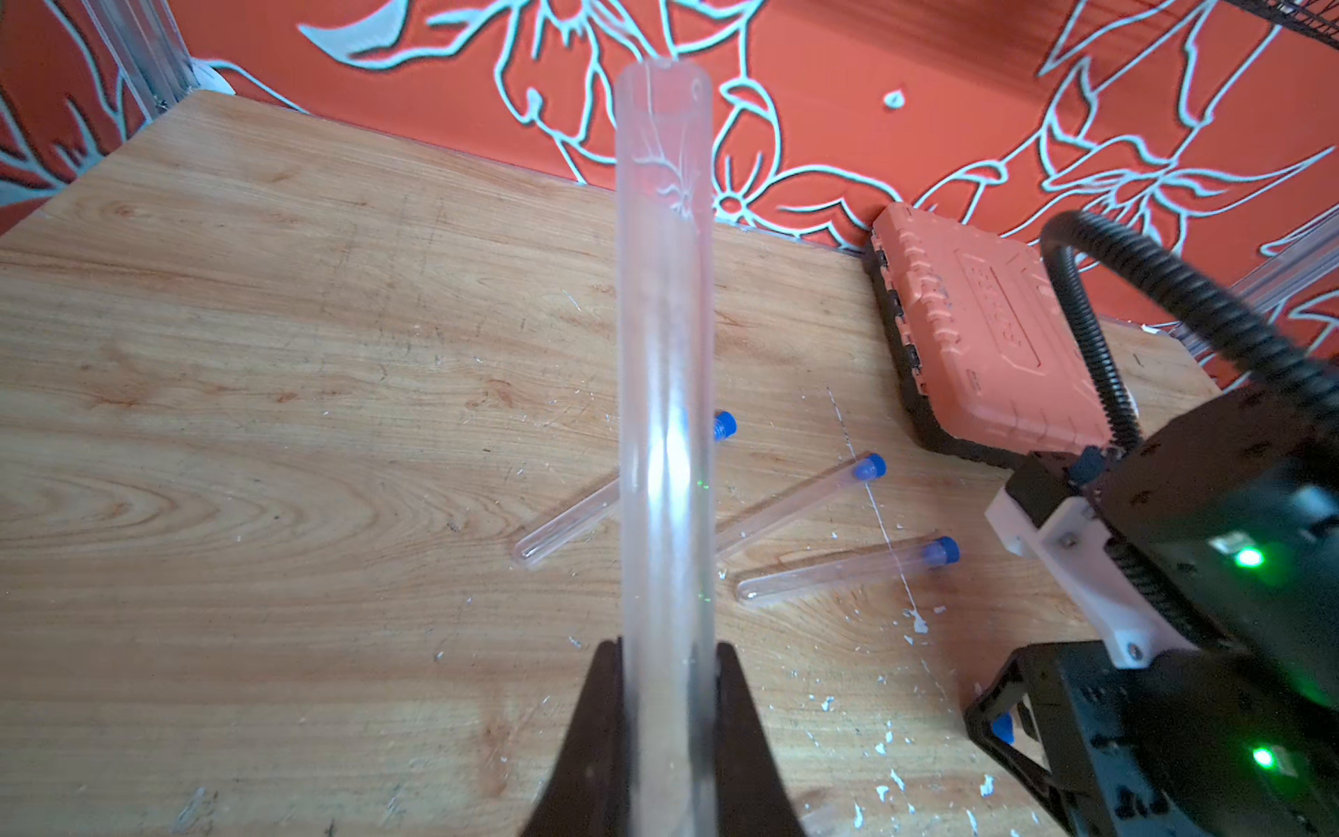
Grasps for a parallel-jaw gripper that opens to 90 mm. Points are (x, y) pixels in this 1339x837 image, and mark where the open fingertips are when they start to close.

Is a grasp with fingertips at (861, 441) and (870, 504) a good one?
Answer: Yes

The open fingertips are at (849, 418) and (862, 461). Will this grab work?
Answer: No

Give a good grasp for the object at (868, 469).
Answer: [[860, 448], [870, 495]]

